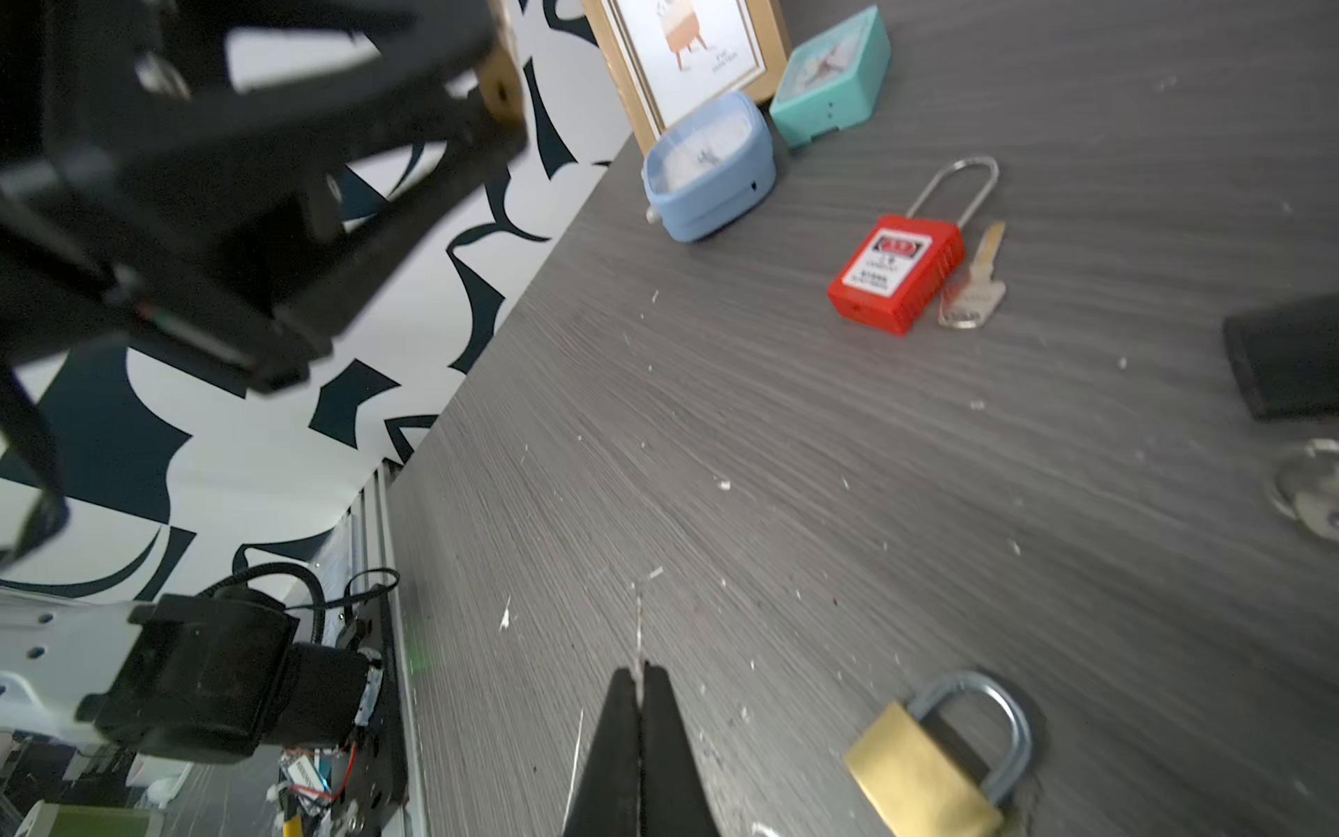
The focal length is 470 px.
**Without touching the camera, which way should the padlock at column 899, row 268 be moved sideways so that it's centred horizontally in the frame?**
left

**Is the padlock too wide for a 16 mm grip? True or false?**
true

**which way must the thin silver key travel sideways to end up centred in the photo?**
left

